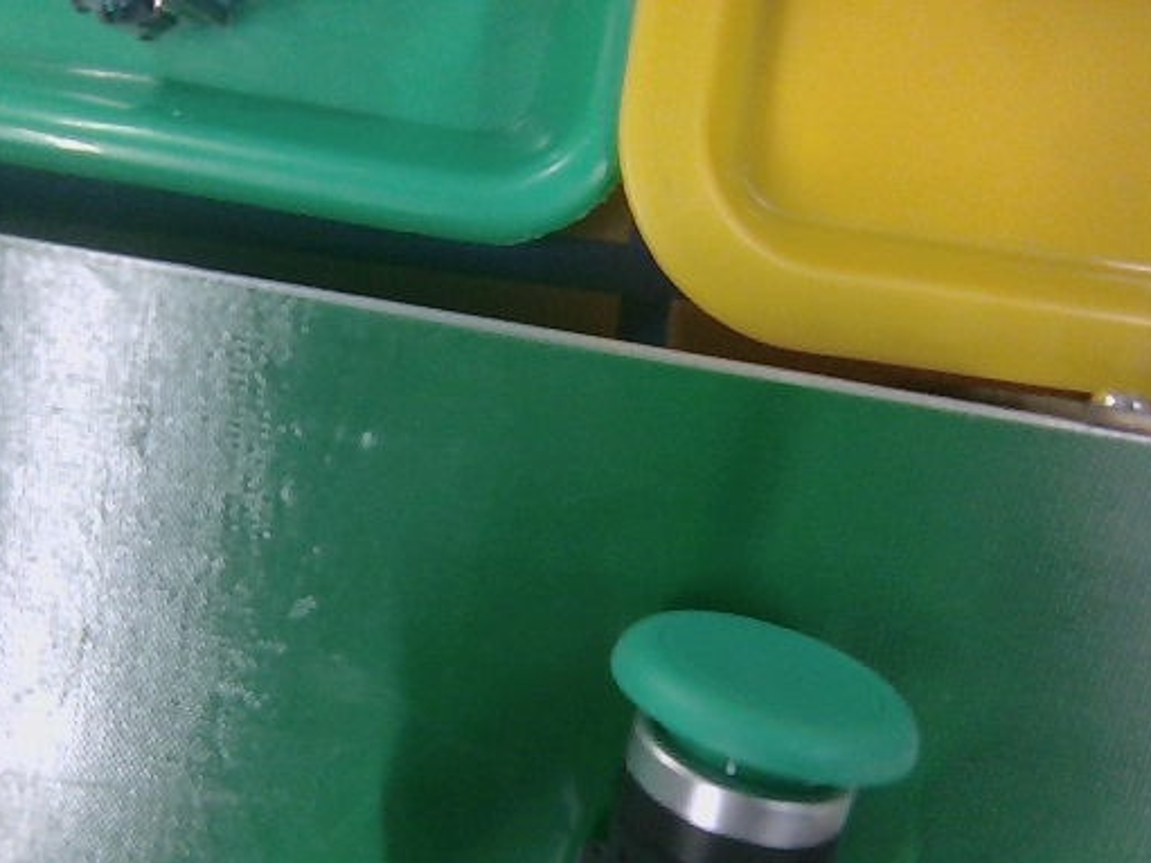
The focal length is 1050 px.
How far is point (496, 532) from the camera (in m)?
0.148
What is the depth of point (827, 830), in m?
0.128
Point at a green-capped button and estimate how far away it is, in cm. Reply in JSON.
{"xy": [762, 699], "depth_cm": 12.9}
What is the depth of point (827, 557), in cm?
14.7
